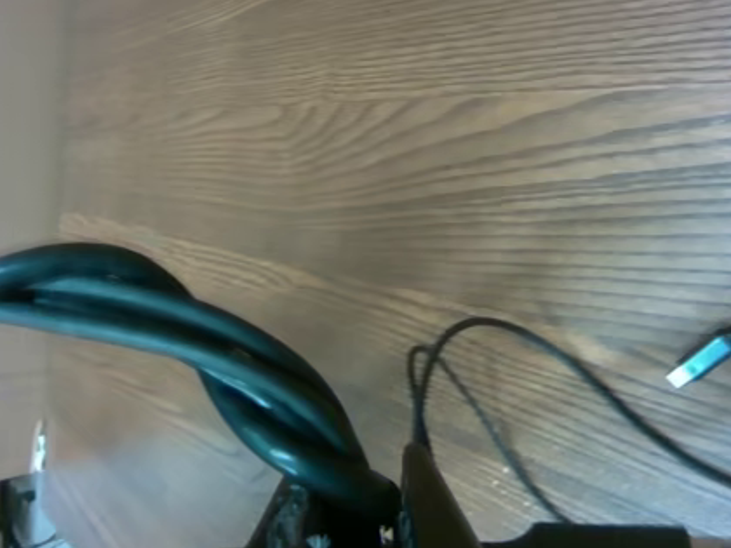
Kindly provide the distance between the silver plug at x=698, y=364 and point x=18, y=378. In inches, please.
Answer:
32.7 in
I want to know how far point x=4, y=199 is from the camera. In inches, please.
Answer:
29.4 in
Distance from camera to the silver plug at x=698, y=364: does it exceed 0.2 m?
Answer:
Yes
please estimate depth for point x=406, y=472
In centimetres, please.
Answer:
8.1 cm
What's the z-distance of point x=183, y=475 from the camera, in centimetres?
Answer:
55.0 cm
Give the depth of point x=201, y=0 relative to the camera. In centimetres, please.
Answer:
53.3 cm
